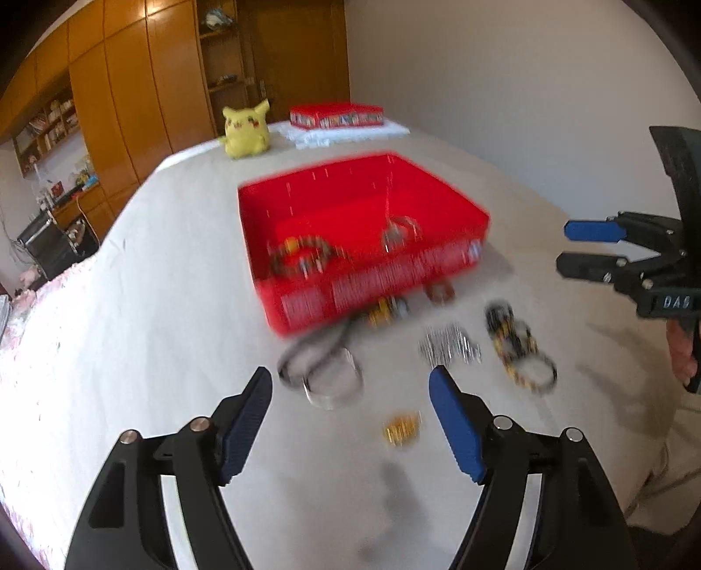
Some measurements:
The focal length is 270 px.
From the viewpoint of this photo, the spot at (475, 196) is 41.7 centimetres away.
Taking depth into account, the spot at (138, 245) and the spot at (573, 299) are 69.2 centimetres apart.
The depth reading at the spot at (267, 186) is 34.9 centimetres.
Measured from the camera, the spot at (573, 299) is 25.1 centimetres away.
